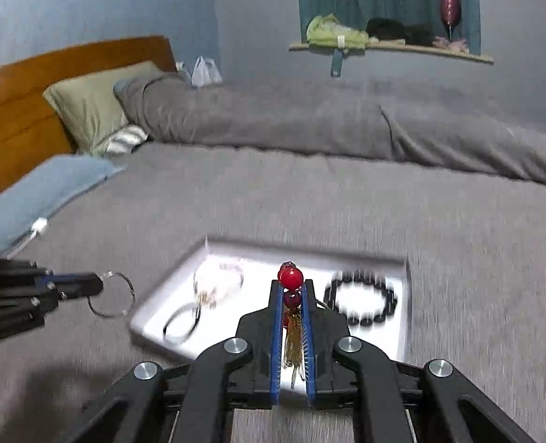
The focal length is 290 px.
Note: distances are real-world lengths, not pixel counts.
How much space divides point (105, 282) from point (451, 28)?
299.0cm

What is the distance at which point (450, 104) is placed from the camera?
90.8 cm

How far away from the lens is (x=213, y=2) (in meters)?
1.97

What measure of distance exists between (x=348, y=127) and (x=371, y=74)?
5.208 feet

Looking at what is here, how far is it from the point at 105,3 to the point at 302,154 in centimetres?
158.4

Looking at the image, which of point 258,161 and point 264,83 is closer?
point 258,161

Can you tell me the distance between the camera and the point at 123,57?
1279mm

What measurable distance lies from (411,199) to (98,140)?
45.81 inches

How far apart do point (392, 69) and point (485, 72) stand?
768 millimetres

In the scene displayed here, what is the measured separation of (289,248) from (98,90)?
121.0 cm

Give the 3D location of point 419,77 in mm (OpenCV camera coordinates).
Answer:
(1095, -1096, 1791)

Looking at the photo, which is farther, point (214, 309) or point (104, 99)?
point (104, 99)

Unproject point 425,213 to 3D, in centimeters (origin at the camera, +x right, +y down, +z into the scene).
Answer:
(26.9, -1.4, 46.4)

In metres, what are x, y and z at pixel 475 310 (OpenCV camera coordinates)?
(0.235, 0.106, 0.267)

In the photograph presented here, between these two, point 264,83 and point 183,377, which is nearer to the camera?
point 183,377

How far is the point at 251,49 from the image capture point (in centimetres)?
214.4

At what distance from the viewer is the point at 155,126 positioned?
1048 millimetres

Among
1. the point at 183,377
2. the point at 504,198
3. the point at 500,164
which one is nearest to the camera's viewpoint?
the point at 183,377

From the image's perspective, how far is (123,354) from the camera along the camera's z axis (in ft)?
0.92

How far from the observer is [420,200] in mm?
503

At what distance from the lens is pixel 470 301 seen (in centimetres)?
28.0

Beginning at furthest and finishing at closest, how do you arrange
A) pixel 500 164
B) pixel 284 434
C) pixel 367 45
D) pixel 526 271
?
pixel 367 45, pixel 500 164, pixel 526 271, pixel 284 434

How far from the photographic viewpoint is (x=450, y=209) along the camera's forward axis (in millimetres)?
463
